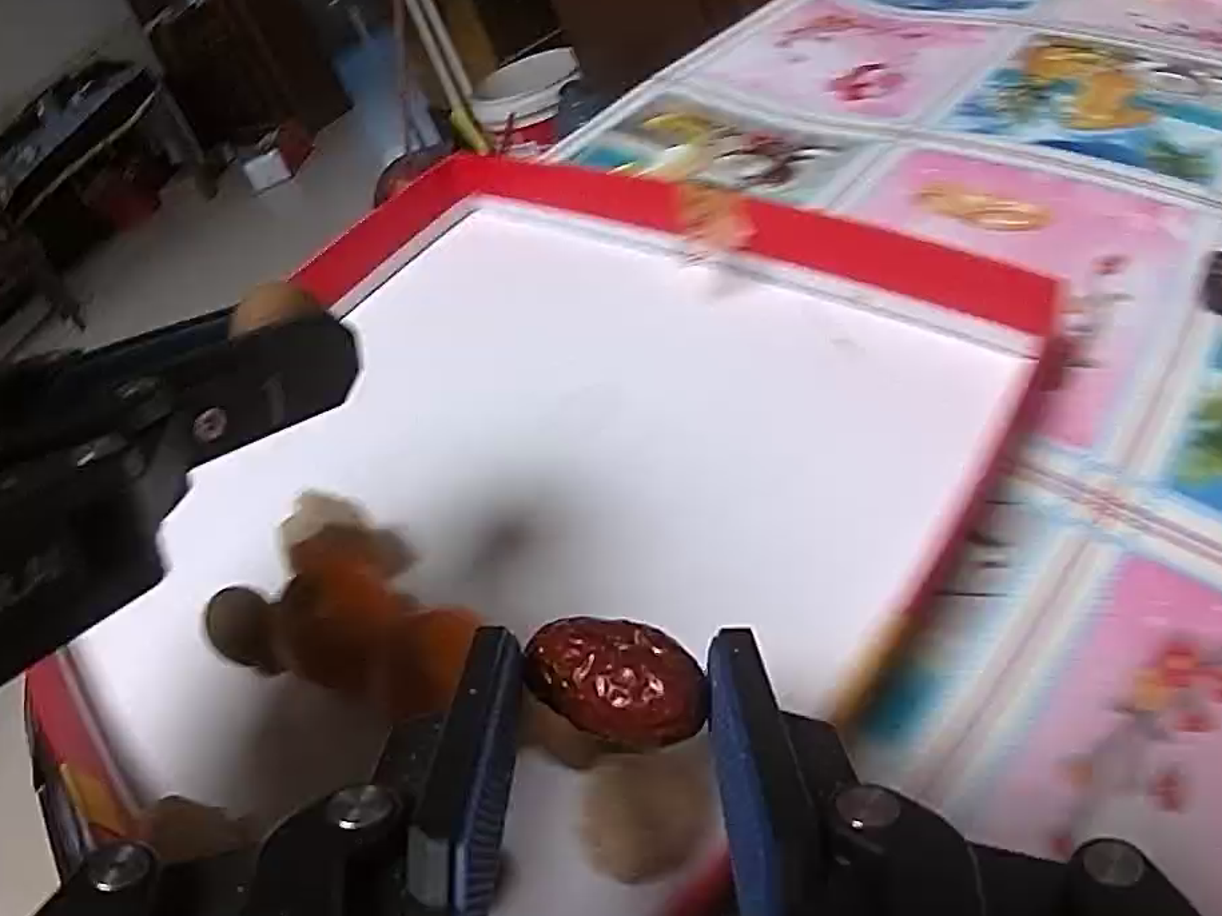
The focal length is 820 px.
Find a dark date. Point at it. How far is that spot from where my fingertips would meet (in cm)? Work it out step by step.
Where the fingertips would meet: at (618, 665), depth ≈ 12.9 cm
Dark date: at (619, 682), depth ≈ 11.4 cm
Forward = object depth − fingertip depth = 11.4 − 12.9 = -1.5 cm
Right of the fingertips ≈ 0.0 cm
Down from the fingertips ≈ -0.2 cm
Distance = √(forward² + right² + down²) = √((-1.5)² + 0.0² + (-0.2)²) = 1.5 cm
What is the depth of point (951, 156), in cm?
29.9
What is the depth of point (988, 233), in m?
0.258
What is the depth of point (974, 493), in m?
0.162
